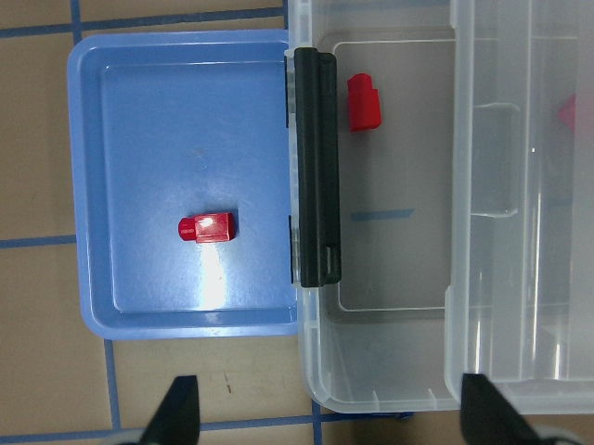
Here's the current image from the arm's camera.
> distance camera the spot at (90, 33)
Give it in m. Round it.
0.49 metres
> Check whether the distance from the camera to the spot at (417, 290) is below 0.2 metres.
no
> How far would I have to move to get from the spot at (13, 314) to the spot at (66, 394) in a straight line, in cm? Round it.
11 centimetres
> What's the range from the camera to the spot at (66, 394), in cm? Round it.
51 centimetres
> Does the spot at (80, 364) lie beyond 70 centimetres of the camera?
no
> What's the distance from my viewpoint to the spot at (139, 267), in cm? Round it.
50 centimetres
